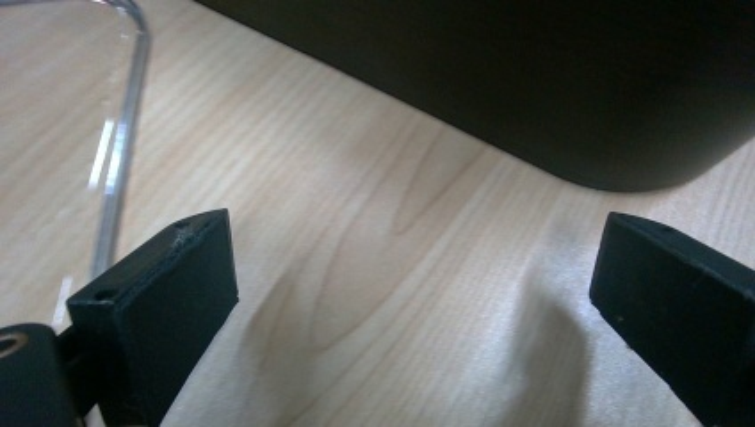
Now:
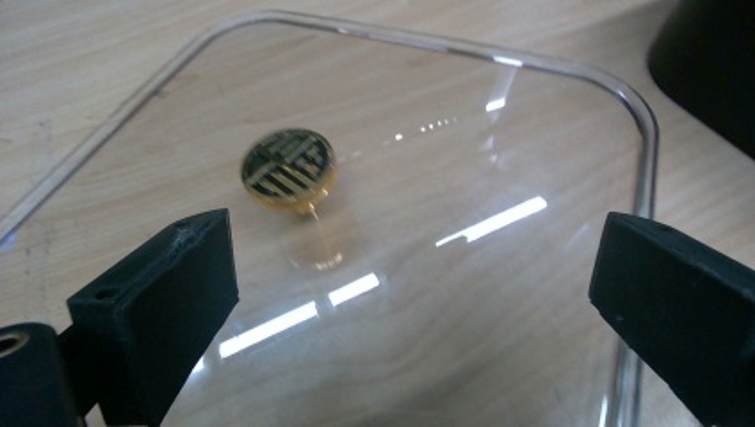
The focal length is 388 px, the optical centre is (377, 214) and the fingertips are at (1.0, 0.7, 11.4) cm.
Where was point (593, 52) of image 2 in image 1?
out of view
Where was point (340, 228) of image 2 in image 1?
out of view
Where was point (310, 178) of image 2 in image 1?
out of view
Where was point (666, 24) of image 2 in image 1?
out of view
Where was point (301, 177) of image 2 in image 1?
out of view
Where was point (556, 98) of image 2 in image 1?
[47, 29]
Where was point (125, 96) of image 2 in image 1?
out of view
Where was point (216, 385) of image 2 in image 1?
out of view
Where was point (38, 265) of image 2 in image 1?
out of view
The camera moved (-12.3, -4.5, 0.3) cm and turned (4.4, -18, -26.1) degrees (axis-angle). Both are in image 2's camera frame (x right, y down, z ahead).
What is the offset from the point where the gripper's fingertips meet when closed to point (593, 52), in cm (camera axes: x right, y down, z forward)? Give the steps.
In image 1: out of view, so can't triangulate
Depth by eye ≈ 20.2 cm
Right of the camera ≈ 11.4 cm
Down from the camera ≈ -8.5 cm
Offset = (right, down, depth) - fingertips = (11.4, -8.5, 20.2) - (1.0, 0.7, 11.4) = (10.4, -9.2, 8.8) cm
If I closed now, would that point be between the fingertips? no
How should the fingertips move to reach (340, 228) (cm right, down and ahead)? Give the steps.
In image 1: out of view, so can't triangulate
Depth by eye ≈ 15.7 cm
Right of the camera = (x - centre x) × depth / focal length = (340 - 377) × 15.7 / 388 = -1.5 cm
Down from the camera = (y - centre y) × depth / focal length = (228 - 214) × 15.7 / 388 = 0.6 cm
Offset = (right, down, depth) - fingertips = (-1.5, 0.6, 15.7) - (1.0, 0.7, 11.4) = (-2.5, -0.1, 4.3) cm
If I closed now, would that point be between the fingertips? no
